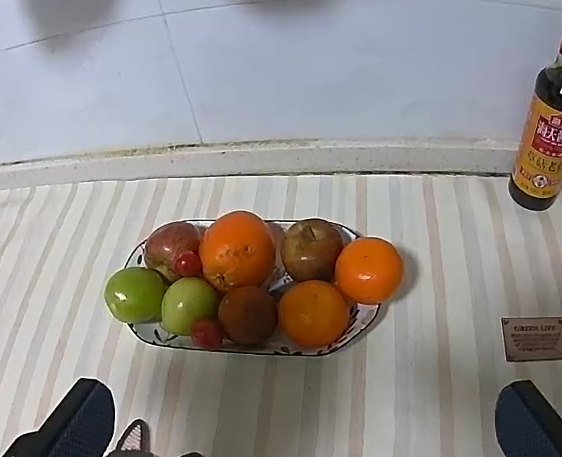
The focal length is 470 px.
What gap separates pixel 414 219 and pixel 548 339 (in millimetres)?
199

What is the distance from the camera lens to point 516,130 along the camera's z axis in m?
0.509

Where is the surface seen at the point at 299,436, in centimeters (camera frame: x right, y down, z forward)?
(1.5, 18.2, 38.8)

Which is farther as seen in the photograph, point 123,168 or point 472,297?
point 123,168

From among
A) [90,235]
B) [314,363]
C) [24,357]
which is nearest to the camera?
[314,363]

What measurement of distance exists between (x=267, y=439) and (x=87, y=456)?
12.90 inches

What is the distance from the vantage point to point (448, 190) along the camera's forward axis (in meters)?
0.542

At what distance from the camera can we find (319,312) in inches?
15.87

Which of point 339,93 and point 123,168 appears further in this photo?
point 123,168

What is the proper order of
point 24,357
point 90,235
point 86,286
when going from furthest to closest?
point 90,235, point 86,286, point 24,357

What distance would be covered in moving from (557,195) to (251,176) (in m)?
0.388

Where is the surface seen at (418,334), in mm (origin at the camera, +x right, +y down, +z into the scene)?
(132, 101, 434)

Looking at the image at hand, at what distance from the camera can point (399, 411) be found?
0.390 metres

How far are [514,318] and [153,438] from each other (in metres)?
0.369

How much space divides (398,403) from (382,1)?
37.4cm

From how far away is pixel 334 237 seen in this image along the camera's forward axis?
447mm

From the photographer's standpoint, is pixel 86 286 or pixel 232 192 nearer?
pixel 86 286

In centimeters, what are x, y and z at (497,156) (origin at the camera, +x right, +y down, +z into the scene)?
(26.1, -9.0, 52.9)

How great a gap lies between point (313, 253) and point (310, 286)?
0.113ft

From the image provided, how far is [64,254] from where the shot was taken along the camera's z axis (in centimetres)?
55.8

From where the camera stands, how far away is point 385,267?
40.3 centimetres

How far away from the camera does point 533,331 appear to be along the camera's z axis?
41.6 centimetres

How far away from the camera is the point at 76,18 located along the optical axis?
1.457 ft
